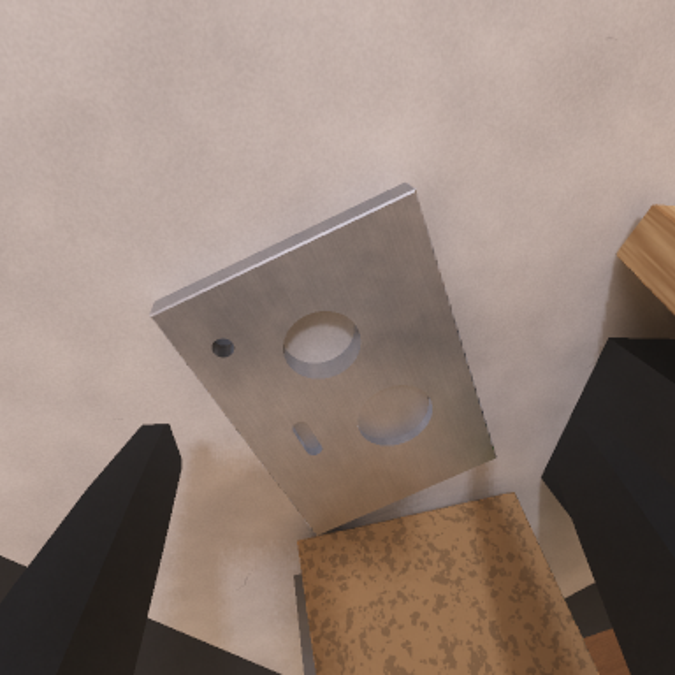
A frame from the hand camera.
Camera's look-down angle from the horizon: 58°
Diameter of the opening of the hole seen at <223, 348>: 6 mm
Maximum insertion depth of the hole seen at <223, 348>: 6 mm
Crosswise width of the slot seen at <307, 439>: 5 mm
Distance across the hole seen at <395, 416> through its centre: 24 mm
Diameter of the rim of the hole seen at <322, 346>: 21 mm
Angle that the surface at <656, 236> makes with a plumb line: 0°
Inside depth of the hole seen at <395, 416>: 3 mm
